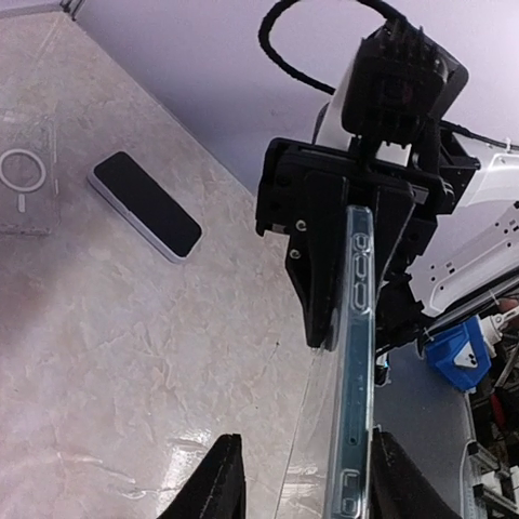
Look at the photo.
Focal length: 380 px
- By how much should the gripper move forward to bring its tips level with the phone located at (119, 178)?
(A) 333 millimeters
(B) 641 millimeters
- (A) 333 millimeters
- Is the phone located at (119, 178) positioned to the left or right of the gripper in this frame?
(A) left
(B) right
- (A) left
